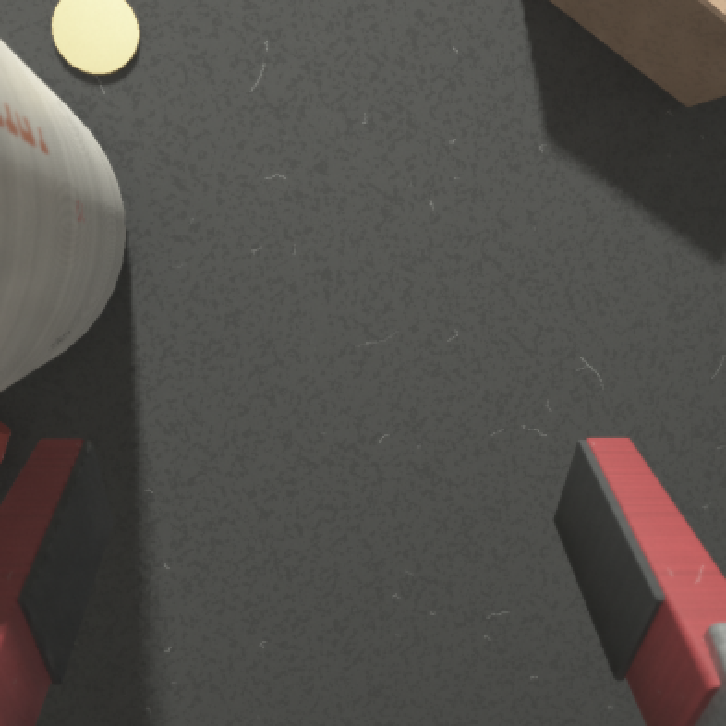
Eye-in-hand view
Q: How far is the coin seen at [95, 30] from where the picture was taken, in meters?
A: Depth: 0.146 m.
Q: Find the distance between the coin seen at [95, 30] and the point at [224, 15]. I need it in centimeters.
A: roughly 3.1 cm
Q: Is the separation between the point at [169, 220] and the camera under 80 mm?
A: no
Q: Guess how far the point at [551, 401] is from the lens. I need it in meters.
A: About 0.190 m.
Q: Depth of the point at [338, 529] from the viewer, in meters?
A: I'd say 0.182 m.
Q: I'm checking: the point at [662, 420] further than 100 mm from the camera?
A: yes
